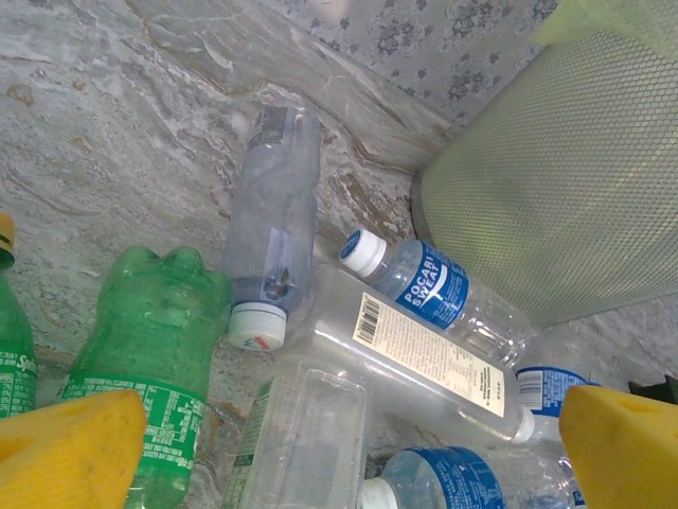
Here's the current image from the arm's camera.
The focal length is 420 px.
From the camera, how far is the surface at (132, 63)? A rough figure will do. Roughly 304 millimetres
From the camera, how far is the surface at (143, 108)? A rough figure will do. Roughly 292 millimetres
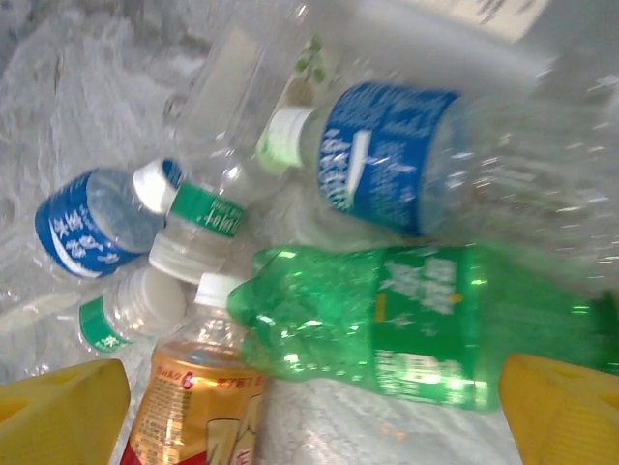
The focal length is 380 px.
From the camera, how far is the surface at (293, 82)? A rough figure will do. Roughly 200 millimetres
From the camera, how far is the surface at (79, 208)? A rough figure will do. Roughly 220 millimetres
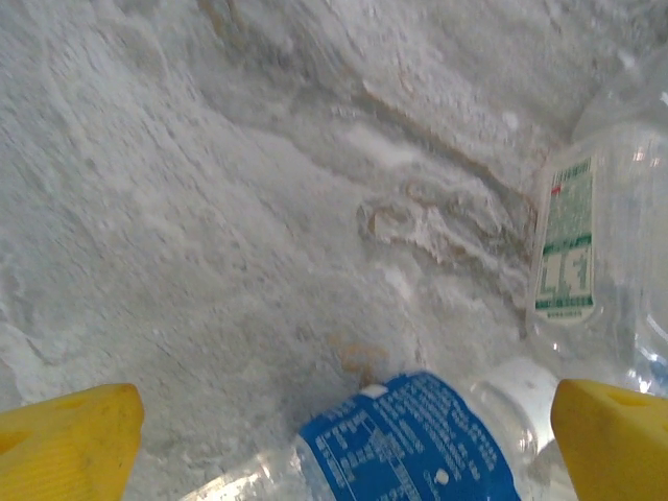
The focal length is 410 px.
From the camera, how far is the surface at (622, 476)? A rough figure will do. Roughly 71 millimetres
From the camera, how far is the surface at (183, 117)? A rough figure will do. Roughly 170 millimetres
